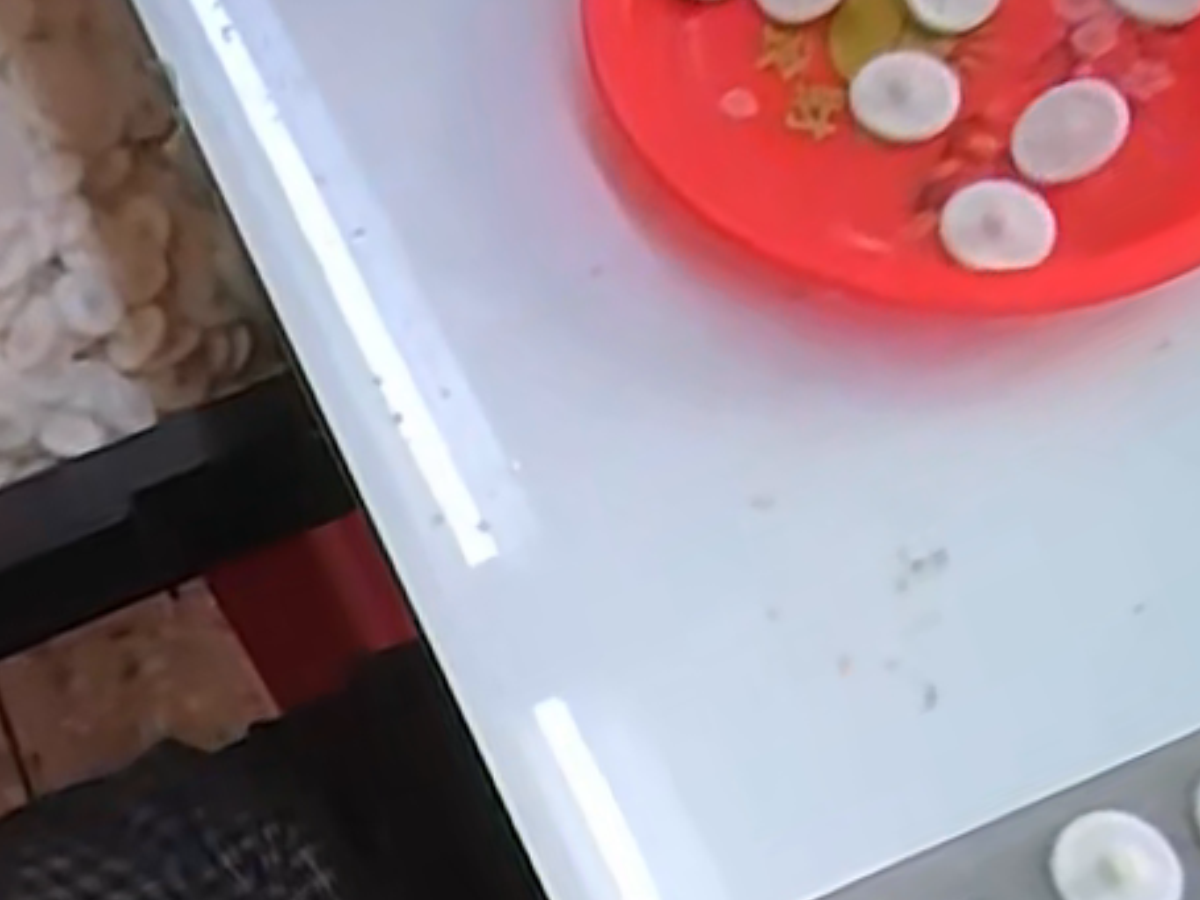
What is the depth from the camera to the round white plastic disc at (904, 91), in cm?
34.3
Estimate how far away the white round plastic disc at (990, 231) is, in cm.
33.2
